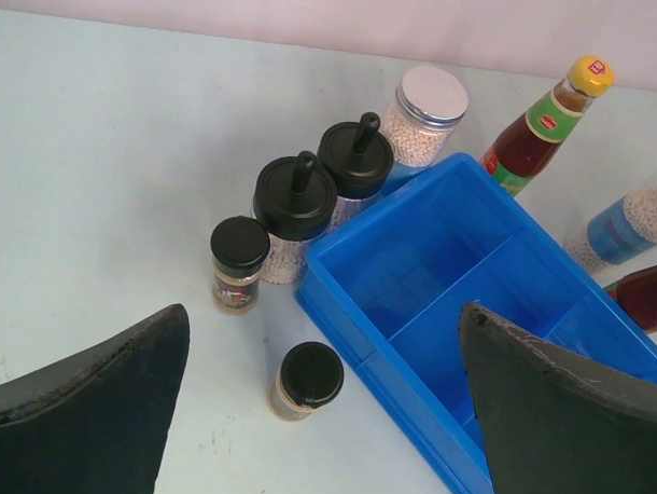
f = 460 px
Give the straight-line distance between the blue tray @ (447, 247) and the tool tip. 35.1 centimeters.
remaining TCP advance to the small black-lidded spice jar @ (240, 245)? 13.0 centimeters.
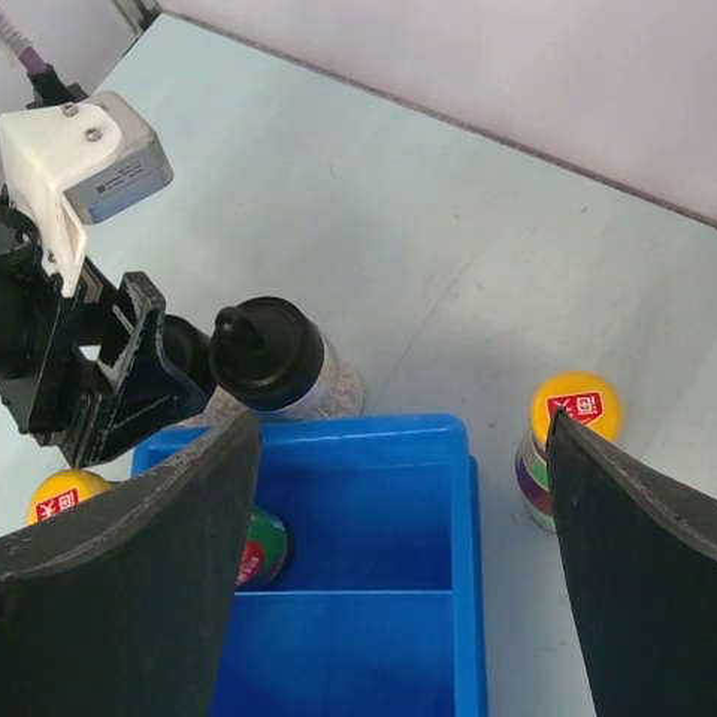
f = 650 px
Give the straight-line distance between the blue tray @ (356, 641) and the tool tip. 29.1 centimeters.
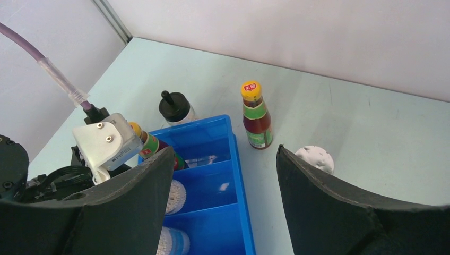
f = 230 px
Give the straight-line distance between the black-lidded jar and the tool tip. 33.8 centimeters.
